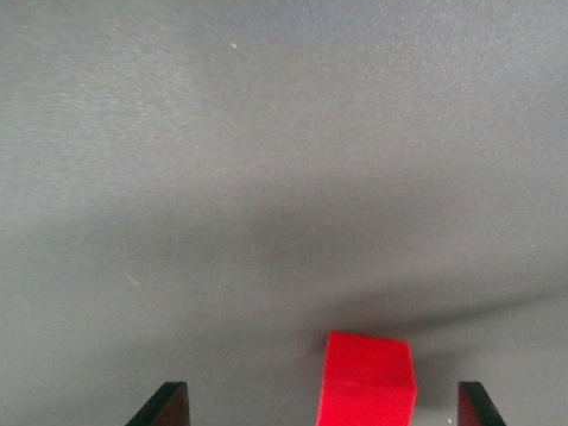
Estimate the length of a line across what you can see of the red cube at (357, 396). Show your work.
True size ≈ 3.4 cm
Edges: (321, 391), (414, 404)
Apparent size = √((414 − 321)² + (404 − 391)²) = 94 px
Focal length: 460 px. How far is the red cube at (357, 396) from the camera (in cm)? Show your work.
Distance from the camera = focal length × true size / apparent size = 460 × 3.4 / 94 = 16.6 cm
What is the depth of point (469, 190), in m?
0.180
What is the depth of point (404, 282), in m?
0.191
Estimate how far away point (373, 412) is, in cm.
16.9
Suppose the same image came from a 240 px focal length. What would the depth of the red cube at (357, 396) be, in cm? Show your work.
Distance from the camera = focal length × true size / apparent size = 240 × 3.4 / 94 = 8.7 cm
